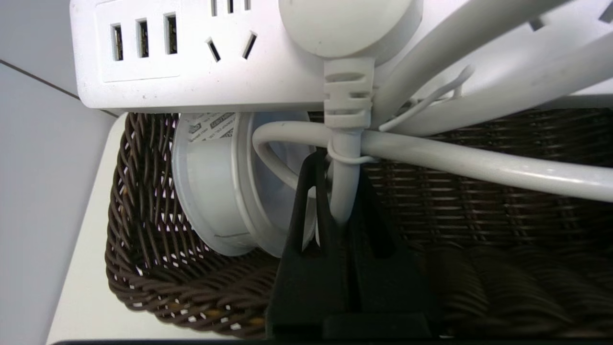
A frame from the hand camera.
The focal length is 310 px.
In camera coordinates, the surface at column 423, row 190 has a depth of 0.20m.
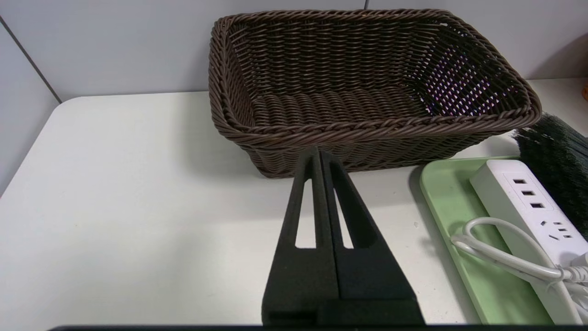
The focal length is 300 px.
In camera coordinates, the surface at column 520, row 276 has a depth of 0.23m.
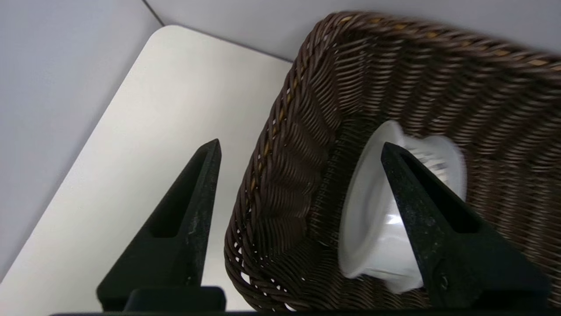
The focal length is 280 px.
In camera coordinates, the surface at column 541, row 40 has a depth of 0.16m.
